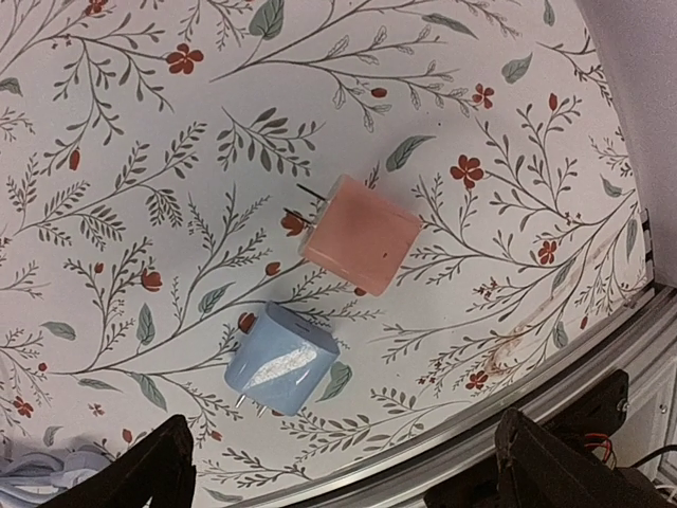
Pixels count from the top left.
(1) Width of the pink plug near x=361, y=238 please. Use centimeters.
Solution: Roughly 4 cm.
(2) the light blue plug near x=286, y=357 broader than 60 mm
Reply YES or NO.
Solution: NO.
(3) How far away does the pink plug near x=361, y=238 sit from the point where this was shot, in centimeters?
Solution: Roughly 16 cm.
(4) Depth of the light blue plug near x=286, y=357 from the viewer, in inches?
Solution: Roughly 6 in.
